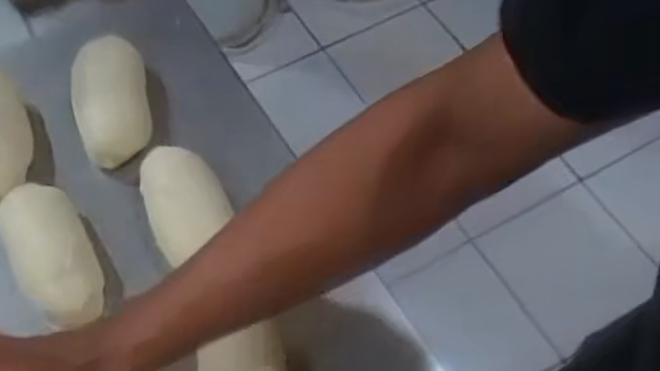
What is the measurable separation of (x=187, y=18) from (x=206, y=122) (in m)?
0.169

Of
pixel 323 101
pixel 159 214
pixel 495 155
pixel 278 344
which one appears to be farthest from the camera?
pixel 323 101

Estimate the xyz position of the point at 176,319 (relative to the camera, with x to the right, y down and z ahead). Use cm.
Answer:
(-9.1, 7.9, 44.9)

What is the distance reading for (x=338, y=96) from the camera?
1.972 m

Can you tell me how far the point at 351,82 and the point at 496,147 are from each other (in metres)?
1.606

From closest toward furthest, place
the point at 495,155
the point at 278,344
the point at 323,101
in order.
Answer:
the point at 495,155, the point at 278,344, the point at 323,101

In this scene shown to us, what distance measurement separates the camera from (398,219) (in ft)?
1.472

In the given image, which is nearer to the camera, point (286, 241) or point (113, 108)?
point (286, 241)

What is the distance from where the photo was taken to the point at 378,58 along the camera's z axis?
200.8 centimetres

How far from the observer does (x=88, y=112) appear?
69.7cm

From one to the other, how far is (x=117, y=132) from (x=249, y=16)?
51.42 inches

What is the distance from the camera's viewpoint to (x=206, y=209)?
683mm

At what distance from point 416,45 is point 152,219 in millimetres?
1509

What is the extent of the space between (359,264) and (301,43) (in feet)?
5.062

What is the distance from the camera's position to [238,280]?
451 mm

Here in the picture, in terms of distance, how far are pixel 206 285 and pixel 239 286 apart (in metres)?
0.020

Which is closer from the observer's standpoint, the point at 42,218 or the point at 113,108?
the point at 42,218

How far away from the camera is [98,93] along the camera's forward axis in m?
0.713

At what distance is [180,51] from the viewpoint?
817 mm

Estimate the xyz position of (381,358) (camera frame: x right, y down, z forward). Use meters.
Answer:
(0.042, 0.147, 0.657)

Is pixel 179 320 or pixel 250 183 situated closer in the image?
pixel 179 320

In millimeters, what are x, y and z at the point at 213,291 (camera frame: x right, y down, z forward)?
(-70, 62, 450)

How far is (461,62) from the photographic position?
1.456ft
